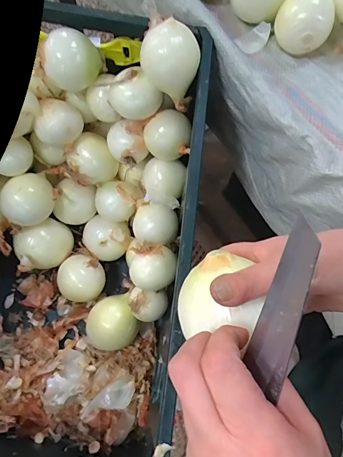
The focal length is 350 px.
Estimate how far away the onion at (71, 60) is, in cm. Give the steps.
Opposite edges: (71, 28), (72, 93)
Physical size ≈ 9.1 cm
Apparent size = √((72 - 71)² + (93 - 28)²) = 65 px
Depth = focal length × physical size / apparent size = 350 × 9.1 / 65 = 49.0 cm
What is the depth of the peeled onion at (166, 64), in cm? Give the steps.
Opposite edges: (177, 20), (177, 110)
Physical size ≈ 11.5 cm
Apparent size = 110 - 20 = 90 px
Depth = focal length × physical size / apparent size = 350 × 11.5 / 90 = 44.7 cm
